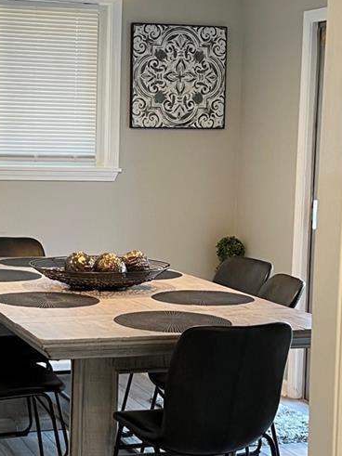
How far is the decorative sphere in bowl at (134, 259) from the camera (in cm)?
400.8
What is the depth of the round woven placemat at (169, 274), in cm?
448.4
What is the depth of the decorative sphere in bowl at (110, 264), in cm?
388.9
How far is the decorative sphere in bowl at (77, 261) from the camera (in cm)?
387.3
